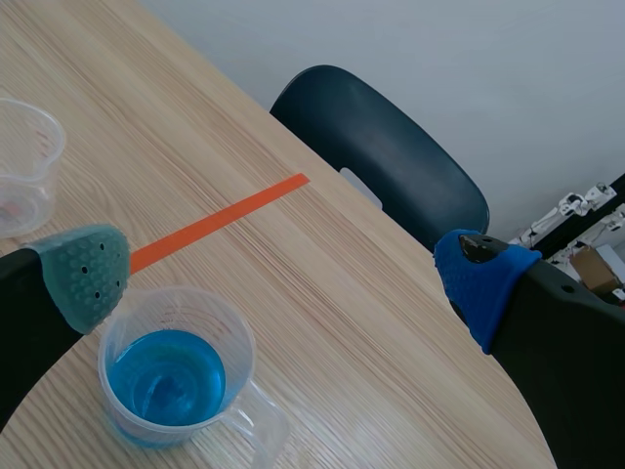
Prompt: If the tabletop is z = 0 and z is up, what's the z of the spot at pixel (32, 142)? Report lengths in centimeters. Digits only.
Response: 6.0

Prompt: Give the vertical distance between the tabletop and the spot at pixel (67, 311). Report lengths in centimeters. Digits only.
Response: 23.6

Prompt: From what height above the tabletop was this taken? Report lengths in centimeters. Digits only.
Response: 32.8

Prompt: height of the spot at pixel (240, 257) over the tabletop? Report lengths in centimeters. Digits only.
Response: 0.0

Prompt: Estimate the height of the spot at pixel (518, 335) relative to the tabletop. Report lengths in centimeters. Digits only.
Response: 27.6

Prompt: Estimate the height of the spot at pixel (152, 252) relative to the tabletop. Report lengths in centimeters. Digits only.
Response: 0.0

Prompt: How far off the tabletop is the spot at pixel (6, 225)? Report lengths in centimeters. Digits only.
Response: 2.8

